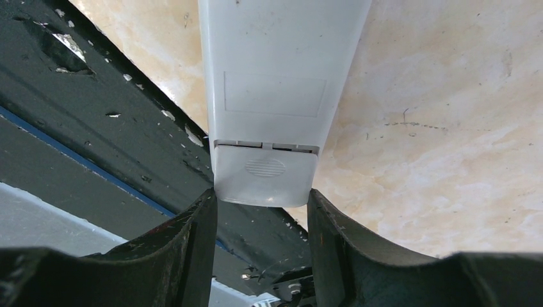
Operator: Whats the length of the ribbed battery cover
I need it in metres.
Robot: 0.047 m
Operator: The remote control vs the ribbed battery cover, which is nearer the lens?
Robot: The remote control
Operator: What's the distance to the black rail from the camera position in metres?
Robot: 0.138 m
